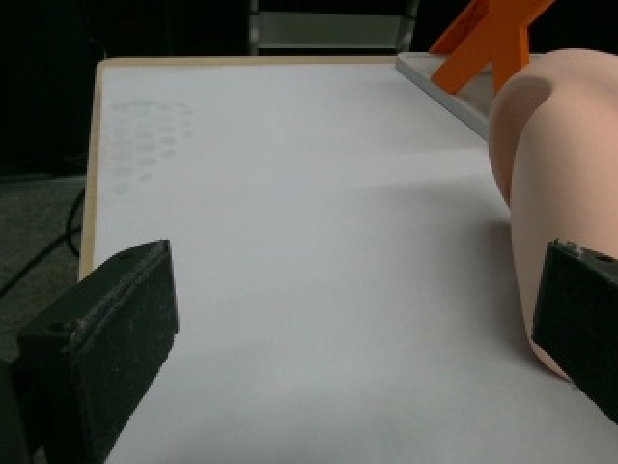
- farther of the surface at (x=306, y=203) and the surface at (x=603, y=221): the surface at (x=306, y=203)
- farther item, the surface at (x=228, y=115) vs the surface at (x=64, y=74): the surface at (x=64, y=74)
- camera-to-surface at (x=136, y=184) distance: 249 millimetres
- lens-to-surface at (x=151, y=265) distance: 84 millimetres
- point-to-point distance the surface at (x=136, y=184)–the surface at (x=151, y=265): 183 millimetres
